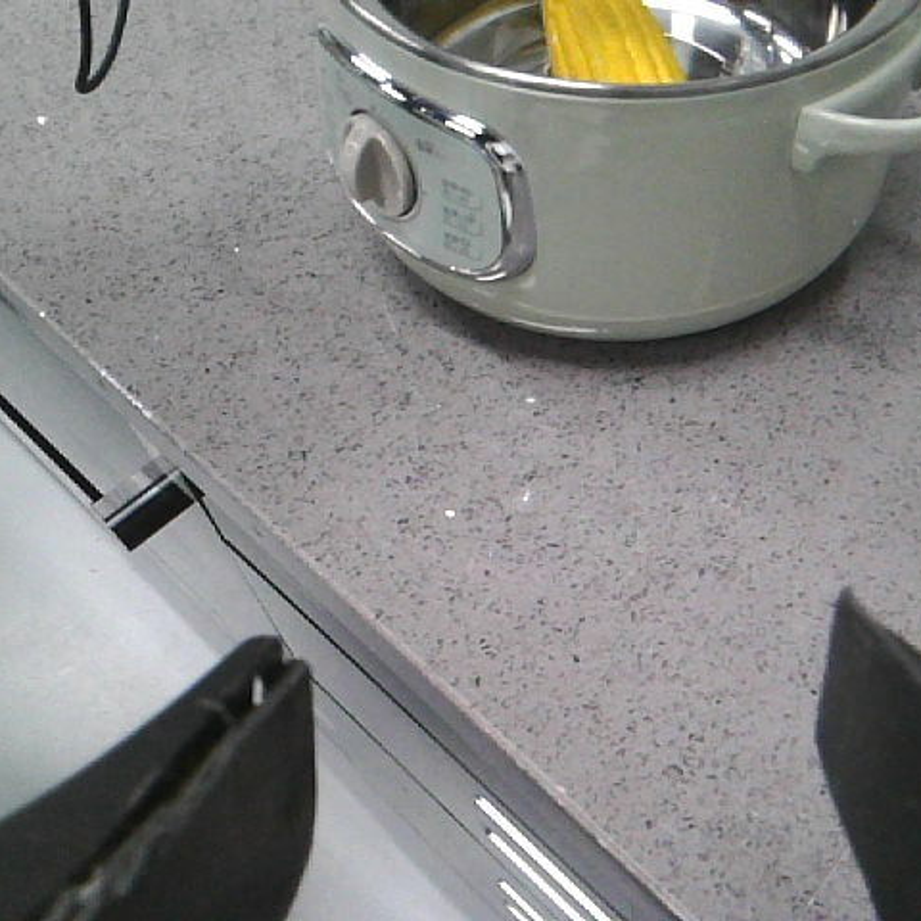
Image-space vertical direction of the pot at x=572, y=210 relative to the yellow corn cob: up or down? Down
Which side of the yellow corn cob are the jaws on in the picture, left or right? Left
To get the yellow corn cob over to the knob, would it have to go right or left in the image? Left
